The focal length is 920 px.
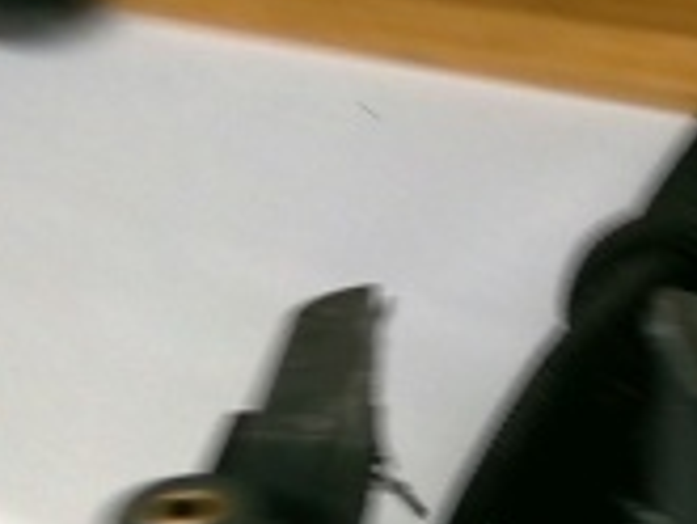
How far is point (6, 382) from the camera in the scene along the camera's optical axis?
25.9 centimetres

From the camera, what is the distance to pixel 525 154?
25.7cm

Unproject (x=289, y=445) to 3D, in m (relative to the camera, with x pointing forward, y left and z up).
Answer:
(0.077, 0.005, -0.015)

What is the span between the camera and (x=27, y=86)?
33.5 centimetres

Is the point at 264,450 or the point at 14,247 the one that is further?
the point at 14,247

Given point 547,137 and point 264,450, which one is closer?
point 264,450

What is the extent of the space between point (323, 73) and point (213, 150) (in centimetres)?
4.3

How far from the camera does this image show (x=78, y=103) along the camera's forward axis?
32.2cm

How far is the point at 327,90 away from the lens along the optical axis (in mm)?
293

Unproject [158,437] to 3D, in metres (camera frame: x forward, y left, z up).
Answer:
(0.235, 0.047, -0.045)

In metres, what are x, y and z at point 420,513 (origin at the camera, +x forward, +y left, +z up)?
(0.203, -0.016, -0.057)

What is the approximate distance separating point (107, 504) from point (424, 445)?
0.080 m

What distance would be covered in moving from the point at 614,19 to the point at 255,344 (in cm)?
14.4

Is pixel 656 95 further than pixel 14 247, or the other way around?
pixel 14 247

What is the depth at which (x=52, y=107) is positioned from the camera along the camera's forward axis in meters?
0.324

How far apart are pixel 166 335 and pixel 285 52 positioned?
10.9 centimetres

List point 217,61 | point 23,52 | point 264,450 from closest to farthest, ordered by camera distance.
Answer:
point 264,450 → point 217,61 → point 23,52

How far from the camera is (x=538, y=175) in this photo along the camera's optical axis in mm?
251

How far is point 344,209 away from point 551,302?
0.068 meters

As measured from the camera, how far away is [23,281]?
0.919ft

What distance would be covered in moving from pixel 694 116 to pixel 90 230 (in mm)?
179

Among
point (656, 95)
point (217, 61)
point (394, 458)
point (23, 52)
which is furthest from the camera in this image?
point (23, 52)

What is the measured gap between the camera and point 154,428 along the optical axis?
0.237 meters
